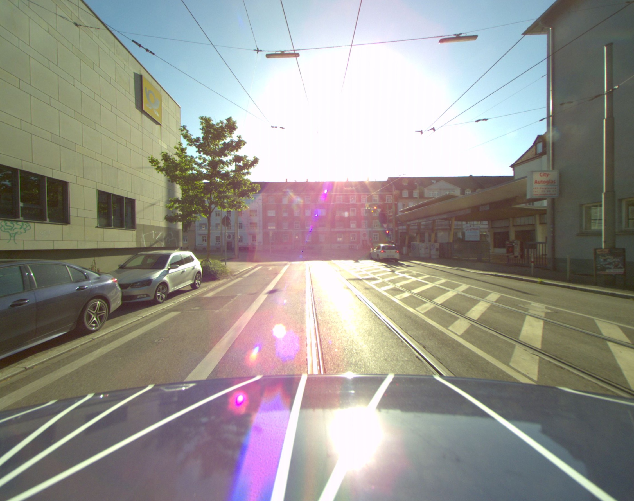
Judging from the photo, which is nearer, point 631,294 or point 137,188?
point 631,294

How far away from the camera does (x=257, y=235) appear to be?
67466 millimetres

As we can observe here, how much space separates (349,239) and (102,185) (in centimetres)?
6063

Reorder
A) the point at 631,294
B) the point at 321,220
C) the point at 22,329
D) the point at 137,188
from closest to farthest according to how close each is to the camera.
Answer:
the point at 22,329, the point at 631,294, the point at 137,188, the point at 321,220

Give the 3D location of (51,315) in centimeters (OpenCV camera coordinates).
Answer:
(-420, 102, 384)

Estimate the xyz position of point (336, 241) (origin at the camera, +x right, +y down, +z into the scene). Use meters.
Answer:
(4.87, -2.53, 68.78)

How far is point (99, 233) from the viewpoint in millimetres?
10886

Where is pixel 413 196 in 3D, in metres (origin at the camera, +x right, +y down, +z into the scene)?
(25.42, -14.35, 69.40)

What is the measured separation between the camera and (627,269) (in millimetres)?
10265

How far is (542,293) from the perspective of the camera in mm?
9025

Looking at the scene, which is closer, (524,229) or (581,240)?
(581,240)

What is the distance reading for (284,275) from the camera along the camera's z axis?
45.6 ft

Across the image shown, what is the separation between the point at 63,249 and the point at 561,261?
21.5 m

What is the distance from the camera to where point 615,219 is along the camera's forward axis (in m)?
10.6

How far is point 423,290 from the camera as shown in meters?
8.83

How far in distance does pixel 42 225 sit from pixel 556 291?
18077 mm

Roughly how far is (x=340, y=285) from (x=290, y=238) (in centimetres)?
5869

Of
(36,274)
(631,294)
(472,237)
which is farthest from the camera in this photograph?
(472,237)

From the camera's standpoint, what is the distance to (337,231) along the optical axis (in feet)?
223

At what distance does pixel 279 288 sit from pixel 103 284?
5.51m

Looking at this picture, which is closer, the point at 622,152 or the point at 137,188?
the point at 622,152

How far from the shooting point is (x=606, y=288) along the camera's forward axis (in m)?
9.06

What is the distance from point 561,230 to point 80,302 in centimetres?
1800
